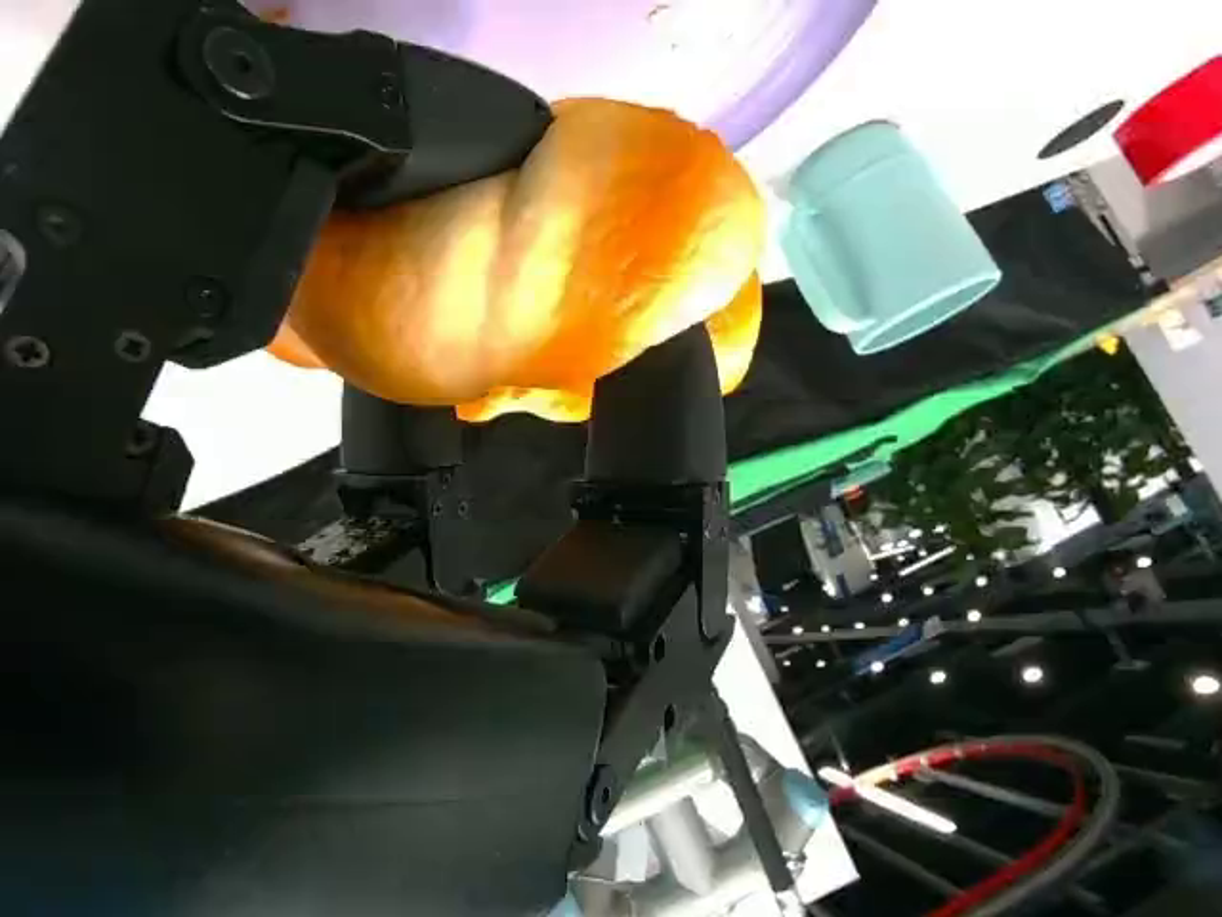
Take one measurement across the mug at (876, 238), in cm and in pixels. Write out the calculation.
Real size ≈ 8.3 cm
Endpoints: (801, 287), (948, 192)
Size in the image = √((948 − 801)² + (287 − 192)²) = 175 px
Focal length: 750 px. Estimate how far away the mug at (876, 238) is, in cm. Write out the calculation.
Distance from the camera = focal length × real size / size in the image = 750 × 8.3 / 175 = 35.6 cm
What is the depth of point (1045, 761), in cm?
467.6
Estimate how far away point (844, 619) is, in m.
5.553
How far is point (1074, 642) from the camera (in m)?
4.759
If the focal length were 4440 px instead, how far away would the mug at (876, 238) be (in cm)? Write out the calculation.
Distance from the camera = focal length × real size / size in the image = 4440 × 8.3 / 175 = 210.6 cm
